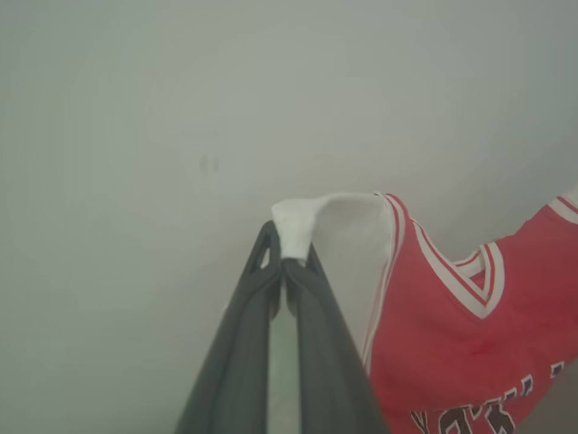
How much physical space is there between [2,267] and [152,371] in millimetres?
202

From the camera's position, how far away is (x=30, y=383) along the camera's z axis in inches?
13.67

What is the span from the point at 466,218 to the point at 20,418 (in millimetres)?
634

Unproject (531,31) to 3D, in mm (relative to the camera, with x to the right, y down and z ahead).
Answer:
(257, -196, 285)

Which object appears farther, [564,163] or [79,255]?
[564,163]

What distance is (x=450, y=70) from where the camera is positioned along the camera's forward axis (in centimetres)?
28.6

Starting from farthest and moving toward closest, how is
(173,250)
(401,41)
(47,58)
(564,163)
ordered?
(564,163) → (173,250) → (401,41) → (47,58)

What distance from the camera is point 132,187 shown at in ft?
0.896

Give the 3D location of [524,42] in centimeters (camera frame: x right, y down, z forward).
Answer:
(24.9, -18.5, 28.8)

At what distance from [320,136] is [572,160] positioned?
35.7cm

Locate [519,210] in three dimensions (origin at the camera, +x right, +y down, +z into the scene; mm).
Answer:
(313, -8, 383)

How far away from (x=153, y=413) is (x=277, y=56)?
0.475 meters

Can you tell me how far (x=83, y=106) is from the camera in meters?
0.238

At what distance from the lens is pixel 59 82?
0.227 metres

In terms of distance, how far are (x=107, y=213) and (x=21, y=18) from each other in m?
0.164

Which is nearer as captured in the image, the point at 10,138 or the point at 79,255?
the point at 10,138

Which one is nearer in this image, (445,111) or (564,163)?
(445,111)

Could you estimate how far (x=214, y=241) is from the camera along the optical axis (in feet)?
1.027

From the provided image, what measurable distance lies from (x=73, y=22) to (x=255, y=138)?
6.51 inches

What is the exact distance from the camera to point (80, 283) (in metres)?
0.303

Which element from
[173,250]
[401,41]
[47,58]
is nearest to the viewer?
[47,58]

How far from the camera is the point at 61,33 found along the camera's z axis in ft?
0.702

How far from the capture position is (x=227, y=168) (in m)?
0.283
